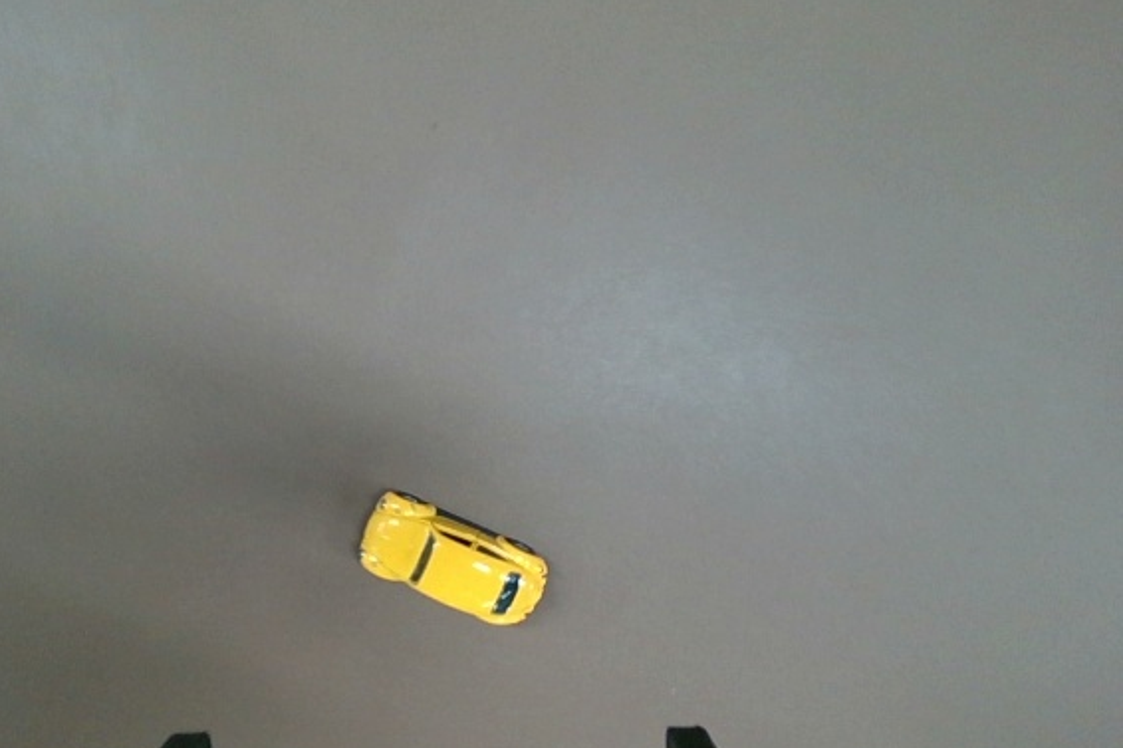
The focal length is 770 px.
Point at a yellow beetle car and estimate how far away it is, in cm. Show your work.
Pixel: (477, 570)
Opposite edges: (367, 523), (540, 598)
Size in the image = √((540 - 367)² + (598 - 523)²) = 189 px
True size ≈ 10.4 cm
Distance = focal length · true size / size in the image = 770 · 10.4 / 189 = 42.4 cm
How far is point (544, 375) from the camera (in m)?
0.432
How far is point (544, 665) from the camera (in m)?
0.454
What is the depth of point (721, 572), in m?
0.442
